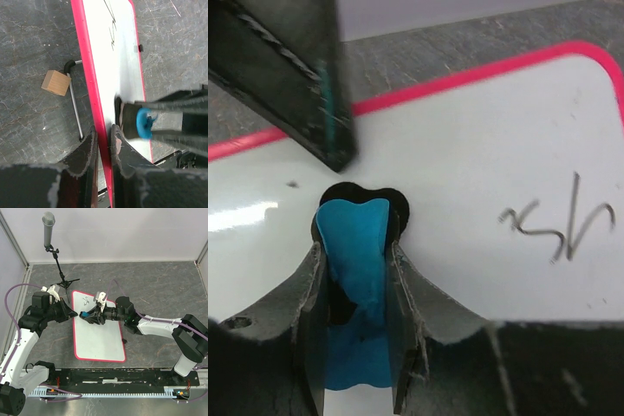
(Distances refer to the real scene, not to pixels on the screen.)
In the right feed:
Find the distance between pixel (366,193) and pixel (540,62). roughly 9.9 cm
Pixel (386,181) to the small blue eraser at (355,251), how far? About 3.9 cm.
distance camera the small blue eraser at (355,251) Looks like 13.1 cm.
